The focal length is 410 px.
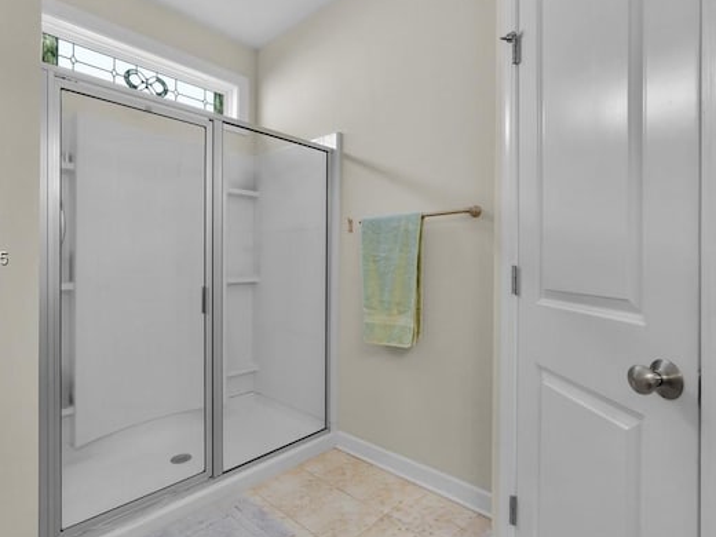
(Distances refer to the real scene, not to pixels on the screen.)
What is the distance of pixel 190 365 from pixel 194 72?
1.93m

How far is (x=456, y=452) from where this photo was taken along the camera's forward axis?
1.92 m

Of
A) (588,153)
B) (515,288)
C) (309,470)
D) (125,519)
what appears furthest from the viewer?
(309,470)

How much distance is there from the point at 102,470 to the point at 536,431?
65.5 inches

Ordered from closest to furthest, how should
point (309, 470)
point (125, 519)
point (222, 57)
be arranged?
point (125, 519) → point (309, 470) → point (222, 57)

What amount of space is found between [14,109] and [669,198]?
1.41 meters

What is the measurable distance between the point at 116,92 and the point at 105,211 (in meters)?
0.47

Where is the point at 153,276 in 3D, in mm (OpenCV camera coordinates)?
(-912, 33, 1810)

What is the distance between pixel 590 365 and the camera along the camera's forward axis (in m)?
1.00

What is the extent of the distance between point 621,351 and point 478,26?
1.53 m

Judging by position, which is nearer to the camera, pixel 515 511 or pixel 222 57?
pixel 515 511

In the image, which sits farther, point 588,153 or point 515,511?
point 515,511

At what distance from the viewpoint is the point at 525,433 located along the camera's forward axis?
1.26 m

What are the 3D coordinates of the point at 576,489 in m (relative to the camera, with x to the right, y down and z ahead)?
(0.54, 0.55, 1.07)

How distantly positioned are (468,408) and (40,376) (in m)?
1.68

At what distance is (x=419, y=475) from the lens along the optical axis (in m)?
2.02

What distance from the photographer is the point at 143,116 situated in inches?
66.3

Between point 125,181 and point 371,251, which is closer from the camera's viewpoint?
point 125,181

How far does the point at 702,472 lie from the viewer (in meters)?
0.77

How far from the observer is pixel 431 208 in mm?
1992

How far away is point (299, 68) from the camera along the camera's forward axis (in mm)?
2633

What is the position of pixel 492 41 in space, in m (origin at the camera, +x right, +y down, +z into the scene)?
(0.57, -0.97, 1.78)

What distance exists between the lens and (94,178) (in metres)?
1.61
